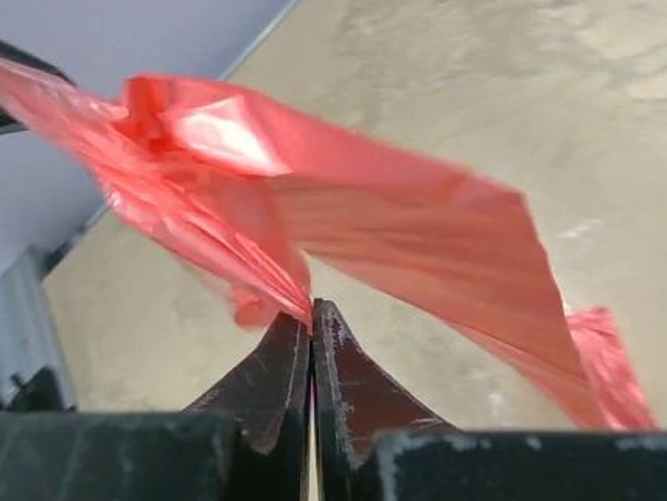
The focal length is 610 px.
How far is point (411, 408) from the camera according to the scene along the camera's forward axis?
0.085m

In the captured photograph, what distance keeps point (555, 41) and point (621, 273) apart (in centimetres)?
20.7

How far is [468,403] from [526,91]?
0.253m

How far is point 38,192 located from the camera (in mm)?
760

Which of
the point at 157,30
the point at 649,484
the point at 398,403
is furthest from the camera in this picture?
the point at 157,30

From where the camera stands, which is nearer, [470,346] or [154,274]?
[470,346]

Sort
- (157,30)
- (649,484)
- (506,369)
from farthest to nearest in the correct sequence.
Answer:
(157,30) → (506,369) → (649,484)

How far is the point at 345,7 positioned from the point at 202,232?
1.849ft

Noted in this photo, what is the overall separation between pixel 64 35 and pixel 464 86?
435mm

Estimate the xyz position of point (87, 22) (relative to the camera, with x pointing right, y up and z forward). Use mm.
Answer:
(-270, 250, 656)

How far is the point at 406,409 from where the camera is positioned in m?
0.084

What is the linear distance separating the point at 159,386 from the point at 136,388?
3.3cm

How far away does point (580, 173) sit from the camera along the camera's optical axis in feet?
1.469

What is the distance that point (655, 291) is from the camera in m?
0.393

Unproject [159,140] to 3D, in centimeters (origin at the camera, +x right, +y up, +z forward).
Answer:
(-4.8, 3.0, 16.5)

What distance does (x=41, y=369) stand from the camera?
68.9 centimetres

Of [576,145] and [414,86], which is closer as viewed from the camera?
[576,145]

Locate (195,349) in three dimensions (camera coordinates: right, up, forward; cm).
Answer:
(-13.3, -9.4, 58.5)

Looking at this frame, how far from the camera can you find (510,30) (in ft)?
1.729

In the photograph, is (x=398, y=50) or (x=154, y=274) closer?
(x=398, y=50)

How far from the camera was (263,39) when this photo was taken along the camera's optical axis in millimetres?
708

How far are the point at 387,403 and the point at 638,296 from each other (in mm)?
365

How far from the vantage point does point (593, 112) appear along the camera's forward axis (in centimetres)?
46.0
